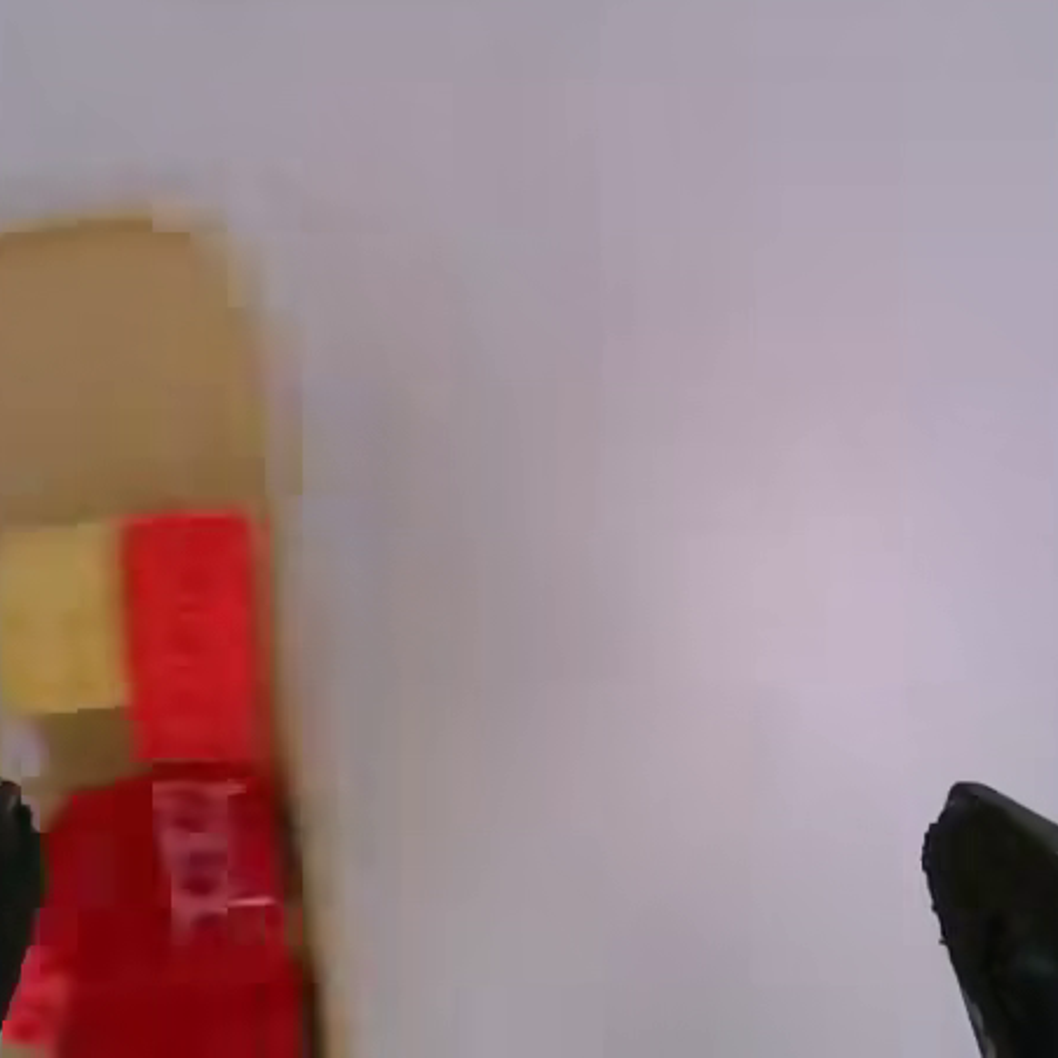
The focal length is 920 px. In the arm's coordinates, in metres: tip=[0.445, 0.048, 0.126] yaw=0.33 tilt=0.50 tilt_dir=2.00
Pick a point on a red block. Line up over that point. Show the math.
Red block: at (193, 636)
Spot straight below the gripper: (507, 654)
Error right in the image ~ -0.079 m
Error up in the image ~ 0.006 m
Image right, in the arm's axes = (cos(yaw), sin(yaw)) = (cos(0.33), sin(0.33)) = (0.946, 0.324)
Image up, in the arm's axes = (-sin(yaw), cos(yaw)) = (-0.324, 0.946)
Move = error right * image right + error up * image up = -0.079 * (0.946, 0.324) + 0.006 * (-0.324, 0.946) = (-0.077, -0.020) m
Target = tip + move = (0.445, 0.048) + (-0.077, -0.020) = (0.368, 0.028) m
Length of the move = sqrt((-0.077)**2 + (-0.020)**2) = 0.080 m
Lined up before the move (within 0.02 m)? 0.080 >= 0.02, so no
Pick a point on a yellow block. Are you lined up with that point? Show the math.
Yellow block: at (59, 618)
Spot straight below the gripper: (507, 654)
Error right in the image ~ -0.112 m
Error up in the image ~ 0.012 m
Image right, in the arm's axes = (cos(yaw), sin(yaw)) = (cos(0.33), sin(0.33)) = (0.946, 0.324)
Image up, in the arm's axes = (-sin(yaw), cos(yaw)) = (-0.324, 0.946)
Move = error right * image right + error up * image up = -0.112 * (0.946, 0.324) + 0.012 * (-0.324, 0.946) = (-0.110, -0.025) m
Target = tip + move = (0.445, 0.048) + (-0.110, -0.025) = (0.335, 0.023) m
Length of the move = sqrt((-0.110)**2 + (-0.025)**2) = 0.113 m
Lined up (within 0.02 m)? 0.113 >= 0.02, so no
